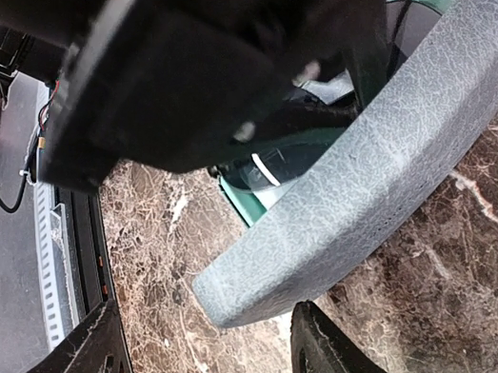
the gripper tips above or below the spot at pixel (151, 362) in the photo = Above
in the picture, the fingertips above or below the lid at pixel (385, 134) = Below
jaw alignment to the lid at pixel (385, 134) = Right: 40 millimetres / up: 63 millimetres
